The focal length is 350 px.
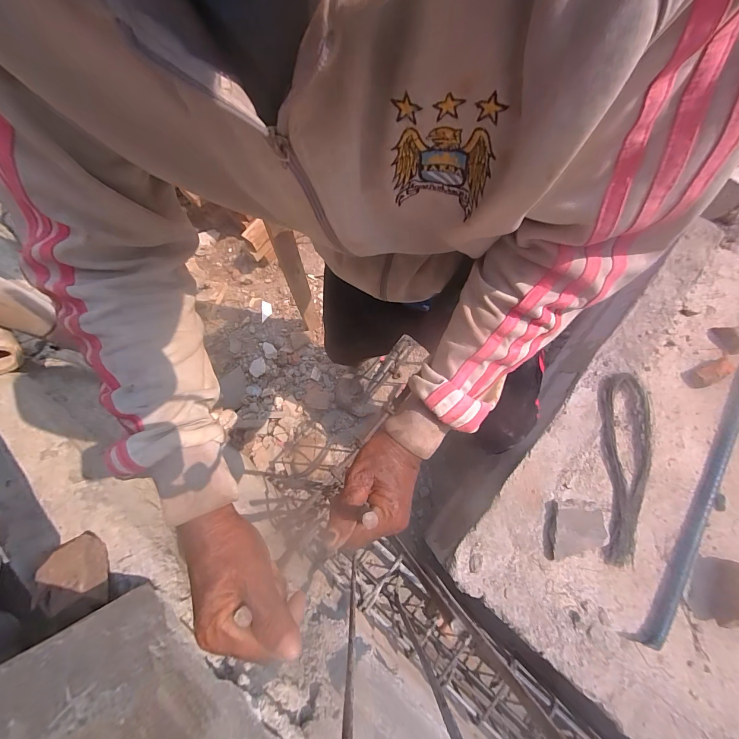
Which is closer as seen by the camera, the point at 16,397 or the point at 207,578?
the point at 207,578

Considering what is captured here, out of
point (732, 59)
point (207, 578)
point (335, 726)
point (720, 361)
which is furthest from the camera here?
point (720, 361)

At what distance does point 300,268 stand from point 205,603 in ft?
2.960

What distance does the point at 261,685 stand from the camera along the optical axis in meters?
0.398

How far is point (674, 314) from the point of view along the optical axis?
35.69 inches

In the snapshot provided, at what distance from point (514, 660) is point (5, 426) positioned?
101.1 centimetres

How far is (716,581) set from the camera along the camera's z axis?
746 mm

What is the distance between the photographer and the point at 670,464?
82.2 centimetres

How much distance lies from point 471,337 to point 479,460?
836 millimetres

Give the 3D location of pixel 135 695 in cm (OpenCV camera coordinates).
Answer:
(-19.3, 26.9, 28.5)

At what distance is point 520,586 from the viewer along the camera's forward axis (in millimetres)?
769

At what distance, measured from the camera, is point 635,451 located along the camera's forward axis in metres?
0.825

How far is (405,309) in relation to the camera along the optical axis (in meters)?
0.655

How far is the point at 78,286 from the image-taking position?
27.9 cm

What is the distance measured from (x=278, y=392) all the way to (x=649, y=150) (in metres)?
1.268

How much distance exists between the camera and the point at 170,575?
41.8 cm

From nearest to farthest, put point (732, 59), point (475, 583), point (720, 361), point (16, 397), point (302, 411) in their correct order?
point (732, 59), point (16, 397), point (475, 583), point (720, 361), point (302, 411)

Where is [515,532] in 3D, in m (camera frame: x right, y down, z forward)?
(0.333, 0.371, 0.787)

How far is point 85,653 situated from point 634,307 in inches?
47.47

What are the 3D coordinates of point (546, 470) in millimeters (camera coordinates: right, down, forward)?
(419, 239, 820)

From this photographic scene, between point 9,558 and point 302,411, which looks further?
point 302,411

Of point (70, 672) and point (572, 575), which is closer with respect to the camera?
point (70, 672)

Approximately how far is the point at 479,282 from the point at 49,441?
589 millimetres
